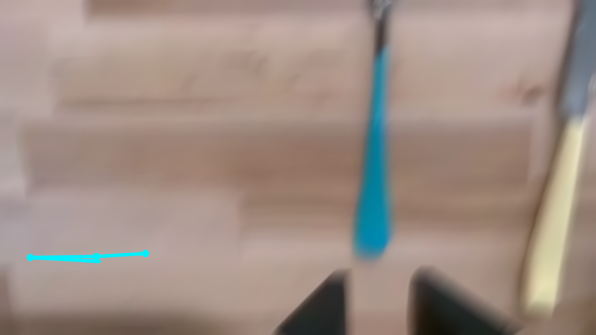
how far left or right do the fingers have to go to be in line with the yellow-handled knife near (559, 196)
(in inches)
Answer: right: 4.6 in
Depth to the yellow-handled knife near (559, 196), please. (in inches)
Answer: about 9.8 in
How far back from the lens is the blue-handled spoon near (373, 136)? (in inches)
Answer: about 9.7 in
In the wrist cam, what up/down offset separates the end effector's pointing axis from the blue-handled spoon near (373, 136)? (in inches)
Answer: up: 0.5 in
